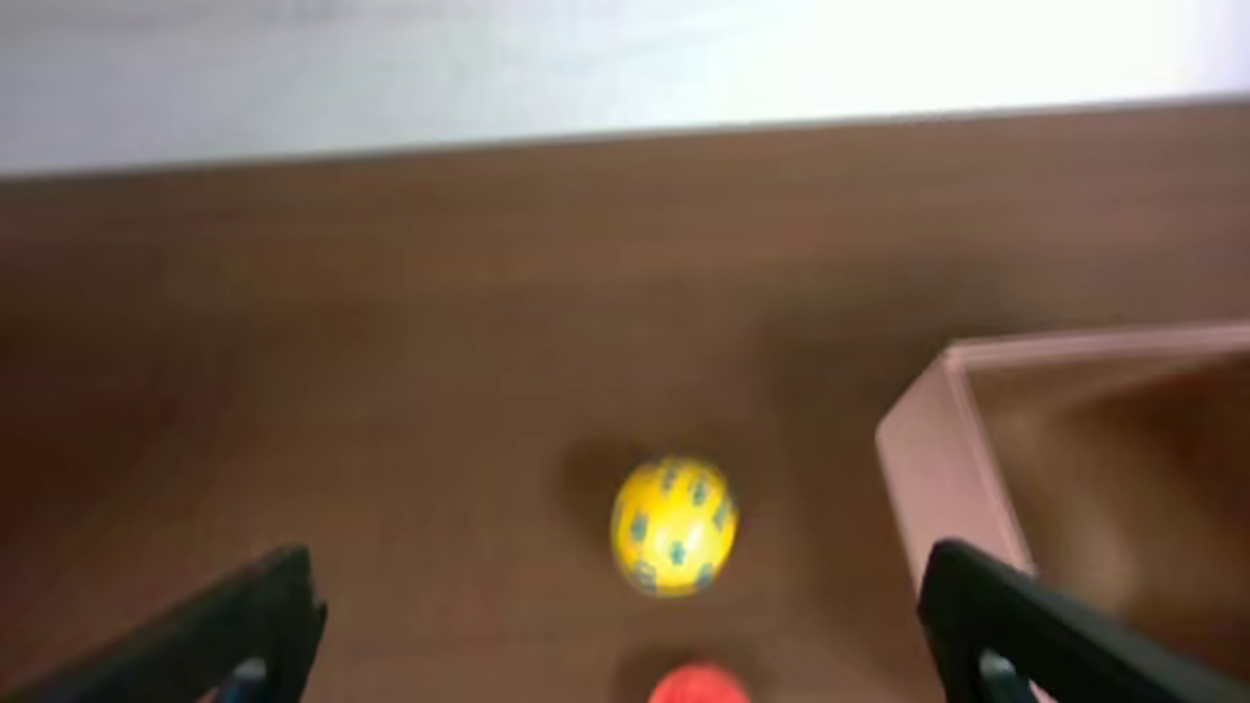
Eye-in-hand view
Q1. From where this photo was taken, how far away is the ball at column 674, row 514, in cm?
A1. 31.7

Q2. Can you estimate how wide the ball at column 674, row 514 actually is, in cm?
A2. 6.4

